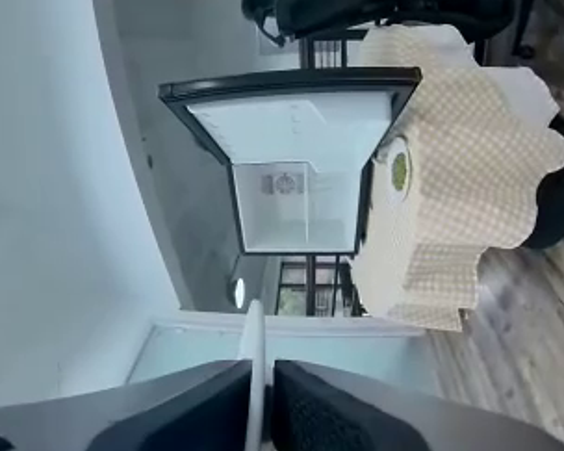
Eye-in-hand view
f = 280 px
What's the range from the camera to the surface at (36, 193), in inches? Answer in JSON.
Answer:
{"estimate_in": 77.6}
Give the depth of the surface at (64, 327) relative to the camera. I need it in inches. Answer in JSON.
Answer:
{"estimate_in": 84.8}
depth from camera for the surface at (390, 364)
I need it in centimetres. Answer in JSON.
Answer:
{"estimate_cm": 208.8}
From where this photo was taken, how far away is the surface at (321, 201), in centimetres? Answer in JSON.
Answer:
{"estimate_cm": 121.4}
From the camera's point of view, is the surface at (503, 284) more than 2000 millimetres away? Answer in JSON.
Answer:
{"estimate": false}
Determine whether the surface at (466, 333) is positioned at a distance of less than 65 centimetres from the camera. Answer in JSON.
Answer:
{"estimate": false}
